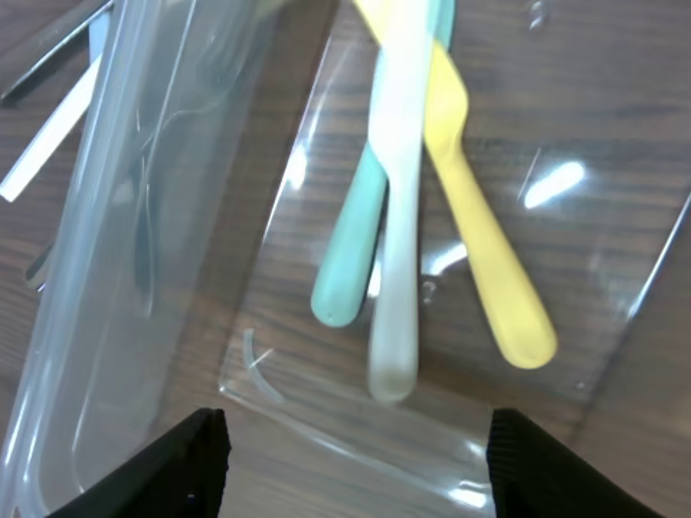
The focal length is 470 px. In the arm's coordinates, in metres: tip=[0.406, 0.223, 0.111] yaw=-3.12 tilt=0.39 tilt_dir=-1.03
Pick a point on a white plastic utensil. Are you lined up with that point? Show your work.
White plastic utensil: pixel (399, 100)
Where the gripper would land: (404, 312)
Error right in the image ≈ -0.002 m
Error up in the image ≈ 0.088 m
Image right, in the arm's axes = (cos(yaw), sin(yaw)) = (cos(-3.12), sin(-3.12)) = (-1.000, -0.022)
Image up, in the arm's axes = (-sin(yaw), cos(yaw)) = (0.022, -1.000)
Move = error right × image right + error up × image up = -0.002 × (-1.000, -0.022) + 0.088 × (0.022, -1.000) = (0.004, -0.088) m
Goal = tip + move = (0.406, 0.223) + (0.004, -0.088) = (0.410, 0.135) m
Length of the move = √(0.004² + (-0.088)²) = 0.088 m
Lined up (within 0.02 m)? 0.088 ≥ 0.02, so no
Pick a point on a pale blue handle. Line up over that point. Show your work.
Pale blue handle: pixel (344, 272)
Where the gripper would land: (404, 312)
Error right in the image ≈ -0.028 m
Error up in the image ≈ 0.017 m
Image right, in the arm's axes = (cos(yaw), sin(yaw)) = (cos(-3.12), sin(-3.12)) = (-1.000, -0.022)
Image up, in the arm's axes = (-sin(yaw), cos(yaw)) = (0.022, -1.000)
Move = error right × image right + error up × image up = -0.028 × (-1.000, -0.022) + 0.017 × (0.022, -1.000) = (0.028, -0.016) m
Goal = tip + move = (0.406, 0.223) + (0.028, -0.016) = (0.434, 0.207) m
Length of the move = √(0.028² + (-0.016)²) = 0.032 m
Lined up already (within 0.02 m)? 0.032 ≥ 0.02, so no
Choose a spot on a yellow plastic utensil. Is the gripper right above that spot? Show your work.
Yellow plastic utensil: pixel (517, 315)
Where the gripper would land: (404, 312)
Error right in the image ≈ 0.045 m
Error up in the image ≈ 0.003 m
Image right, in the arm's axes = (cos(yaw), sin(yaw)) = (cos(-3.12), sin(-3.12)) = (-1.000, -0.022)
Image up, in the arm's axes = (-sin(yaw), cos(yaw)) = (0.022, -1.000)
Move = error right × image right + error up × image up = 0.045 × (-1.000, -0.022) + 0.003 × (0.022, -1.000) = (-0.045, -0.004) m
Goal = tip + move = (0.406, 0.223) + (-0.045, -0.004) = (0.361, 0.219) m
Length of the move = √((-0.045)² + (-0.004)²) = 0.045 m
Lined up (within 0.02 m)? 0.045 ≥ 0.02, so no
